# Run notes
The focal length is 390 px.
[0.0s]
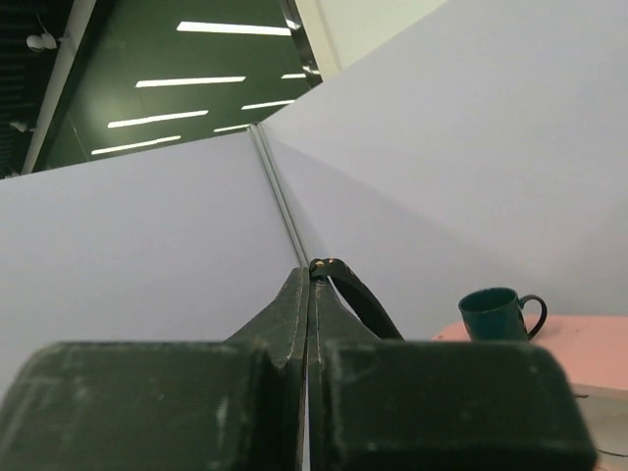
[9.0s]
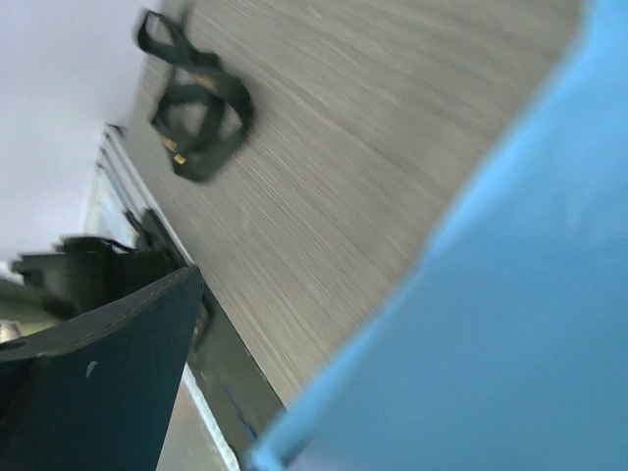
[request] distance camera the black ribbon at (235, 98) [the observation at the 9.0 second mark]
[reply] About 33.7 centimeters from the camera.
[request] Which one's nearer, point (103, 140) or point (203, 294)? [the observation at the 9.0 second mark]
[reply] Point (203, 294) is nearer.
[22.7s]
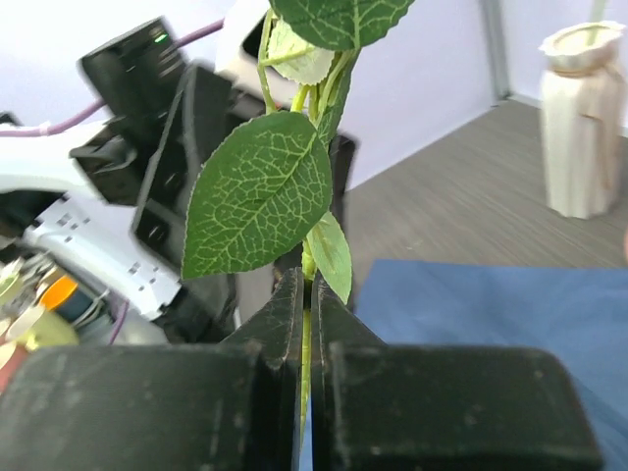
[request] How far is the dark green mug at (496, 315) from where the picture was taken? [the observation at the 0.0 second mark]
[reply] Looks like 55.2 centimeters.
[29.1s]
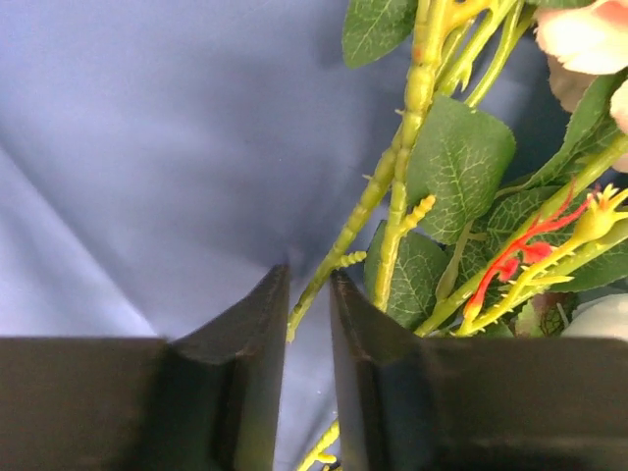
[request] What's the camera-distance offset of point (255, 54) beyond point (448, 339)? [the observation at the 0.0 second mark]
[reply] It's 171.5 centimeters farther away.
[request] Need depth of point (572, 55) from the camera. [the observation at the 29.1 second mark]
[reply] It's about 8.3 centimeters away.
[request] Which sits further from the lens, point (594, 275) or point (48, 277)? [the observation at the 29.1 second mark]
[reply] It's point (48, 277).
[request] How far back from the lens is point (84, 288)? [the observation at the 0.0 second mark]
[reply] The camera is 79.2 centimeters from point (84, 288).
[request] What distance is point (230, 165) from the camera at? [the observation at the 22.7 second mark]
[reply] Approximately 10.2 centimeters.
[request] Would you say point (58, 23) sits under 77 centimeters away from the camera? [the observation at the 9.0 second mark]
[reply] yep
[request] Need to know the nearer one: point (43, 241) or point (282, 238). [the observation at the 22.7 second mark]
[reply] Point (282, 238) is nearer.
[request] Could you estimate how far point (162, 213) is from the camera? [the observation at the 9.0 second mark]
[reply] I'd estimate 49.3 centimeters.
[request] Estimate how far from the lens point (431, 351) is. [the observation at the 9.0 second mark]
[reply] Looks like 23.6 centimeters.
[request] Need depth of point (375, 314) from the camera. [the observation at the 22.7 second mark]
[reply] It's 55.6 centimeters away.
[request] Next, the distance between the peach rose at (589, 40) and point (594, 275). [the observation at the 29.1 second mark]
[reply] Straight line: 5.5 centimeters.
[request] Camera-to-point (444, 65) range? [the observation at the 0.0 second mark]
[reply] 71.8 centimeters, roughly.
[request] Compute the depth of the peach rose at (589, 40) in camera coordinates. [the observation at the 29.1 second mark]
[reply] 8.0 centimeters, roughly.
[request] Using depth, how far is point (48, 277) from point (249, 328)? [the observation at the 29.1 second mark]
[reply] It's about 13.4 centimeters.
